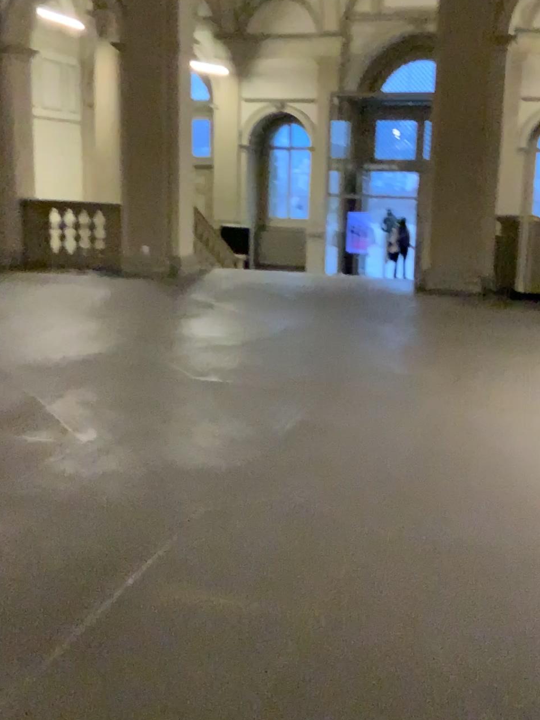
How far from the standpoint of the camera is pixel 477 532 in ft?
13.1

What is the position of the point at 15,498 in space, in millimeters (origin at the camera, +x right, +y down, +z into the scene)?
(-1178, 646, 4219)

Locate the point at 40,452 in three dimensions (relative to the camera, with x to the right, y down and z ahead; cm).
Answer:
(-122, 50, 486)

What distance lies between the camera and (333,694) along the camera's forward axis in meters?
2.74

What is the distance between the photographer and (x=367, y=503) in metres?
4.29

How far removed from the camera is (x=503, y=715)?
8.71 feet

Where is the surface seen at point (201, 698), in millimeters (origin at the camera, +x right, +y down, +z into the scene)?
(-201, 1001, 2706)

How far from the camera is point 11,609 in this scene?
3.20 m

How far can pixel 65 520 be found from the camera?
13.1 feet

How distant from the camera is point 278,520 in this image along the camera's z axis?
4.07 metres

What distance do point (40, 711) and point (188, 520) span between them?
58.4 inches

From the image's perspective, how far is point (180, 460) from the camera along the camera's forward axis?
189 inches

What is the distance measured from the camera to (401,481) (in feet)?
15.0
